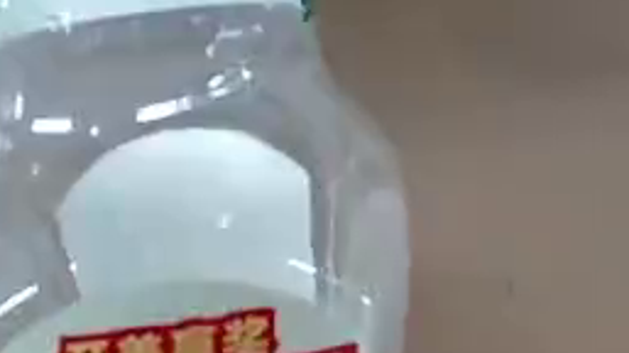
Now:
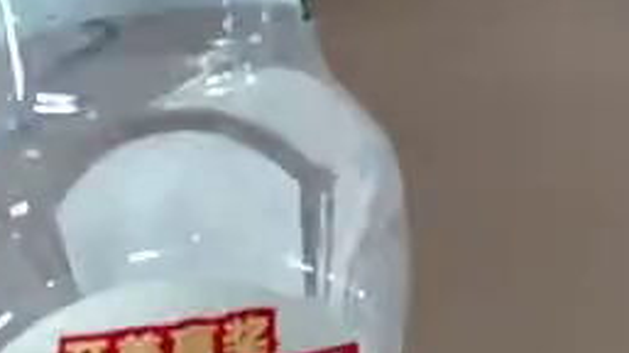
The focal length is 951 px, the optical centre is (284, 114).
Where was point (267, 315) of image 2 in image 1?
moved
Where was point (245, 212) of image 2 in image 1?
moved
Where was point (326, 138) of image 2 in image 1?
moved
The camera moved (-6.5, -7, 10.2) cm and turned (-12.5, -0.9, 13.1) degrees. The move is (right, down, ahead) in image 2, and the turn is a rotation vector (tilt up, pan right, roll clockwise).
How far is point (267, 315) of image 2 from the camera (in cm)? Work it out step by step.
In image 1: it moved, so can't triangulate
Depth: about 9.9 cm
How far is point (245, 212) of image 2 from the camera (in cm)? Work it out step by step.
In image 1: it moved, so can't triangulate
Depth: about 10.0 cm
